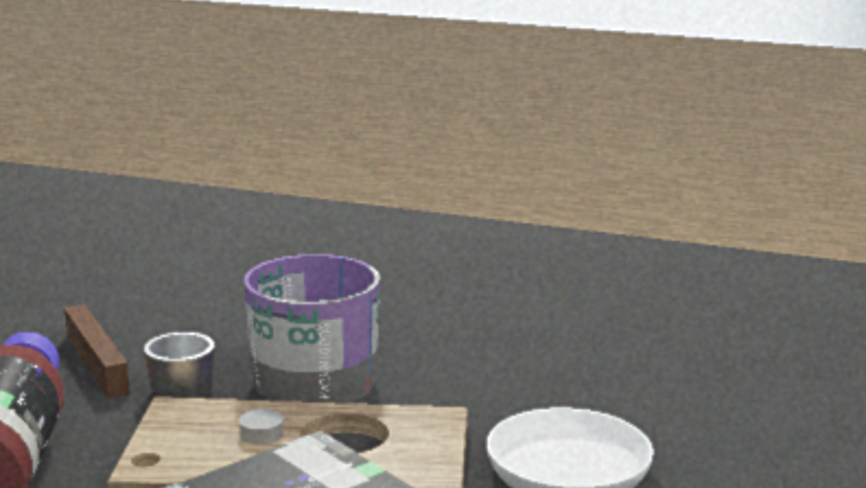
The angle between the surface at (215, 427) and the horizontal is 0°.
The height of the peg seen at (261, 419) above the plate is 0.3 inches.
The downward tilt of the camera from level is 20°.
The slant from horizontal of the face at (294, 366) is 86°.
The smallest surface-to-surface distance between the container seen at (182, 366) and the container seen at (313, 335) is 0.7 inches.
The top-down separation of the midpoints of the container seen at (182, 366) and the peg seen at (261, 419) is 3.4 inches.
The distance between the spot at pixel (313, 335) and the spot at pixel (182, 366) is 2.8 inches.
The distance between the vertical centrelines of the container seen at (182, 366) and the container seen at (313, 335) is 2.8 inches.
